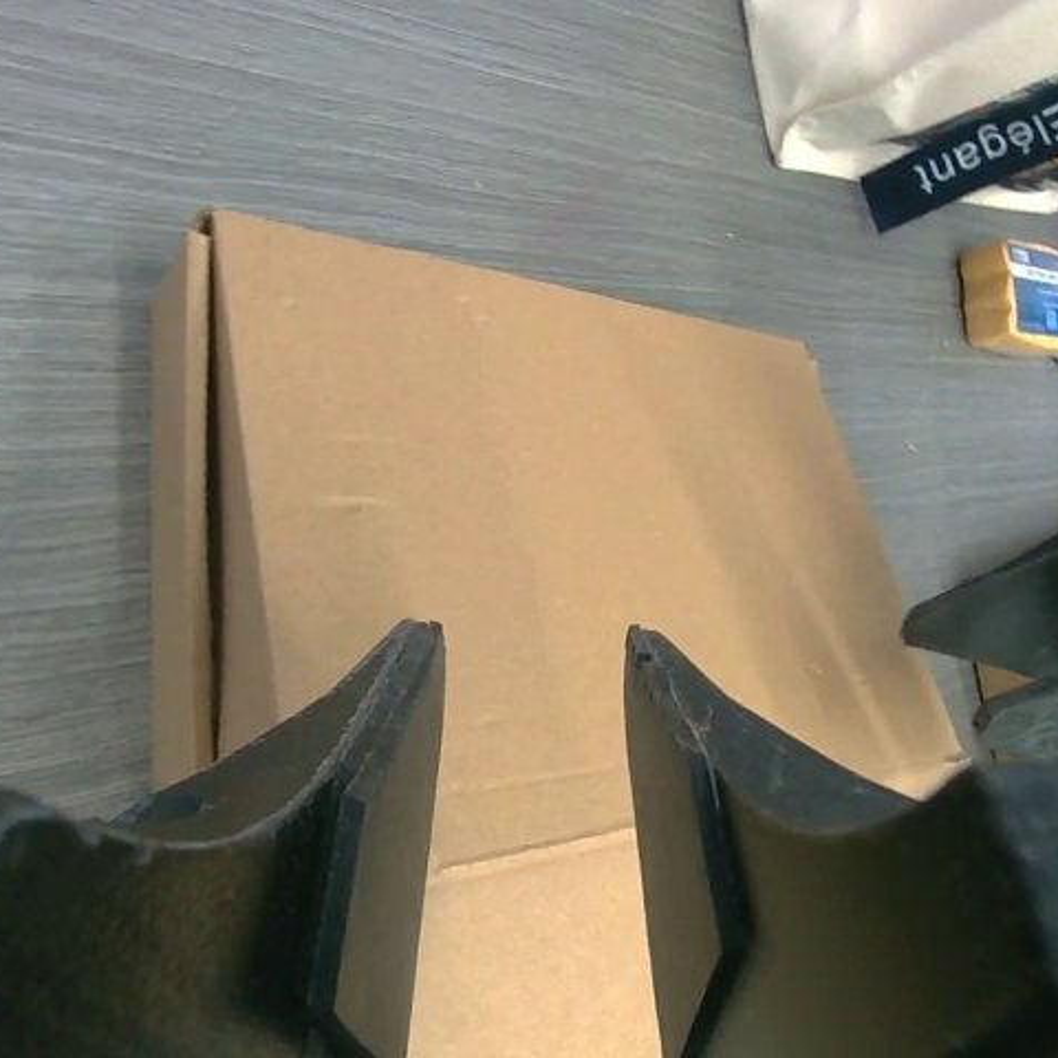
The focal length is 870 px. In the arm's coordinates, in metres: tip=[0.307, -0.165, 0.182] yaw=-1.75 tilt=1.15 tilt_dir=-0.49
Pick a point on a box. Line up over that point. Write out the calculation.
Box: pixel (536, 468)
Spot straight below the gripper: (241, 662)
Offset right in the image ≈ 0.061 m
Offset up in the image ≈ 0.057 m
Image right, in the arm's axes = (cos(yaw), sin(yaw)) = (cos(-1.75), sin(-1.75)) = (-0.178, -0.984)
Image up, in the arm's axes = (-sin(yaw), cos(yaw)) = (0.984, -0.178)
Move = offset right × image right + offset up × image up = 0.061 × (-0.178, -0.984) + 0.057 × (0.984, -0.178) = (0.045, -0.070) m
Target = tip + move = (0.307, -0.165) + (0.045, -0.070) = (0.352, -0.235) m
Distance to move = √(0.045² + (-0.070)²) = 0.083 m
Lined up already (within 0.02 m)? 0.083 ≥ 0.02, so no
